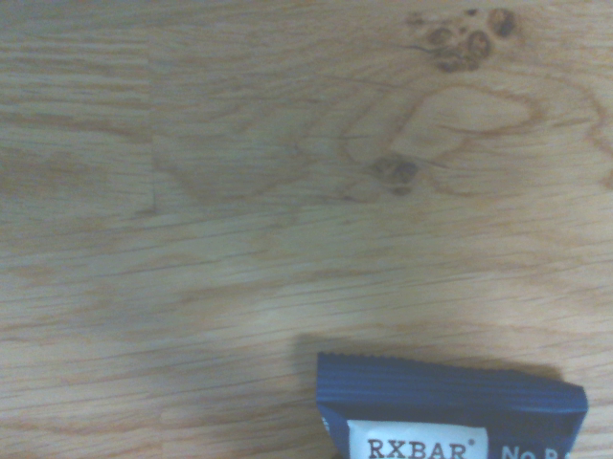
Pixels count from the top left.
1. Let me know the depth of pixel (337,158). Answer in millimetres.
approx. 156 millimetres
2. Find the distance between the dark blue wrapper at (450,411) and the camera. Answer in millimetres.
approx. 137 millimetres
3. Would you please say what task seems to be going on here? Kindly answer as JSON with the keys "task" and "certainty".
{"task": "possibly approaching a wrapped bar on a wooden surface to pick it up", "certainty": "low"}
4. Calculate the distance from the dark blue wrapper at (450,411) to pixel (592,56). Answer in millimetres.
approx. 102 millimetres
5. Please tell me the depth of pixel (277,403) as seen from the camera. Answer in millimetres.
approx. 151 millimetres
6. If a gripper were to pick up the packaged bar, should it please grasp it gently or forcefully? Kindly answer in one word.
Gently
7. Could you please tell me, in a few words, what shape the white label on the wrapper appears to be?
Roughly rectangular
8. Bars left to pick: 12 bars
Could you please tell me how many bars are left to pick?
12 bars
